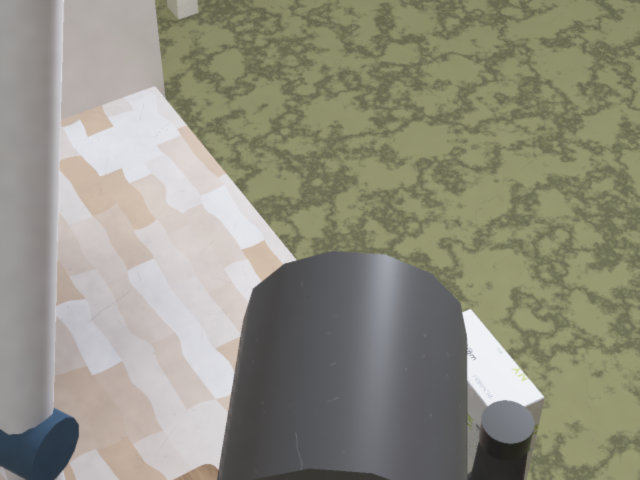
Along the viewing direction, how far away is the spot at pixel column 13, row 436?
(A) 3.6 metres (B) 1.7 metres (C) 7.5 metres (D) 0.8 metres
(D) 0.8 metres
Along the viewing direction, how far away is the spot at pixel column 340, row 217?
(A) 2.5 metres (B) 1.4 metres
(A) 2.5 metres
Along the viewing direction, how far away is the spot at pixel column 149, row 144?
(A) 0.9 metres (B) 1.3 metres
(B) 1.3 metres
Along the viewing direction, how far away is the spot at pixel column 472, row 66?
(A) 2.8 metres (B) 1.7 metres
(A) 2.8 metres
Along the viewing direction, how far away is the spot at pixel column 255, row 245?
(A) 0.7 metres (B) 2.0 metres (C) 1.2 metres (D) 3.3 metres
(C) 1.2 metres
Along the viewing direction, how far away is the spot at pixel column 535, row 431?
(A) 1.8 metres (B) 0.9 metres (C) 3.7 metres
(B) 0.9 metres
